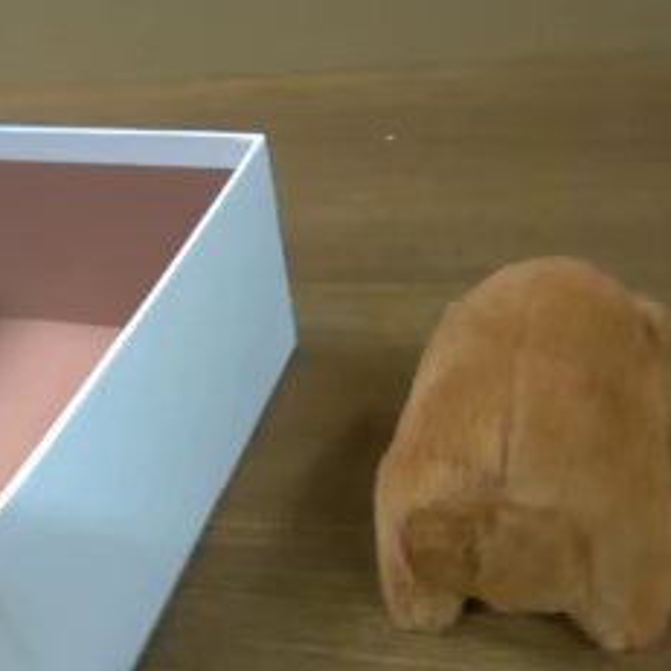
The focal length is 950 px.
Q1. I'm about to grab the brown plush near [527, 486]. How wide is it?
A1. Roughly 75mm

